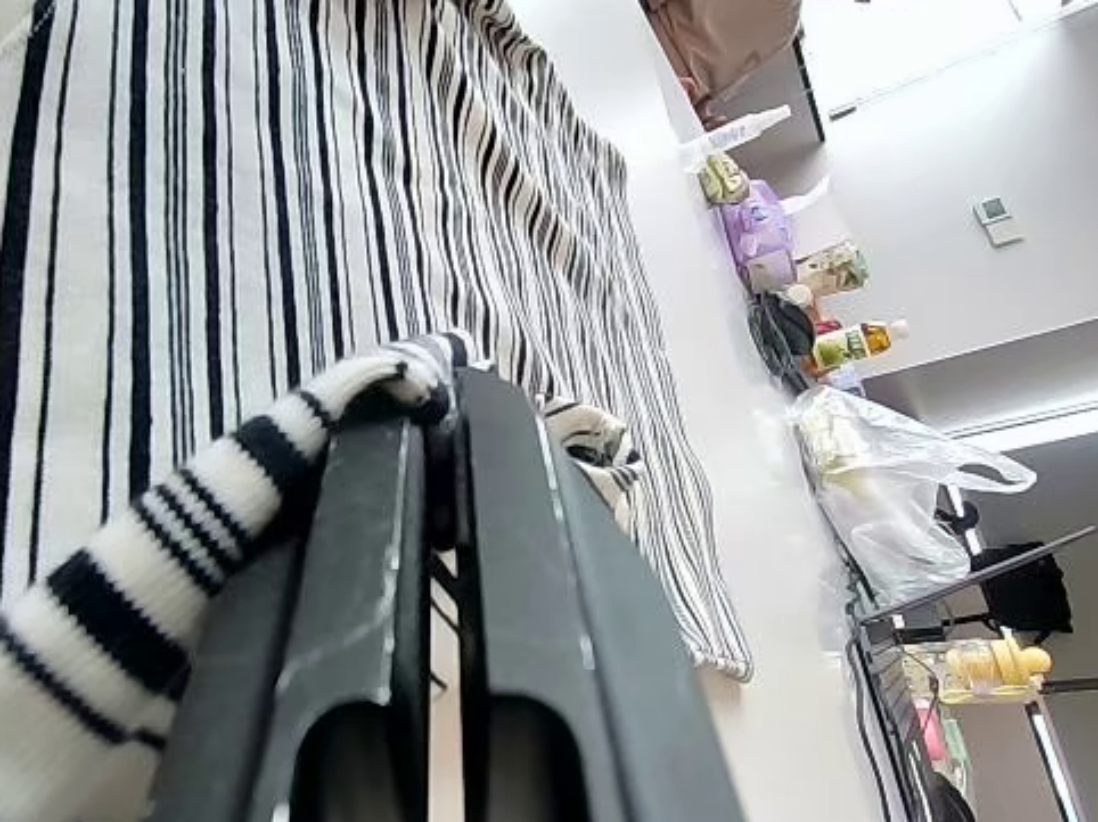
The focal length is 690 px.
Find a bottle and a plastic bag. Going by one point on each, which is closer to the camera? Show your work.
Bottle: pixel (859, 340), depth ≈ 111.0 cm
Plastic bag: pixel (880, 465), depth ≈ 82.4 cm
Compare the depths: 82.4 < 111.0
Closer to the camera: plastic bag
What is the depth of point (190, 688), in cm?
5.9
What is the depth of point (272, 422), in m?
0.082
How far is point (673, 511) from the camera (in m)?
0.333
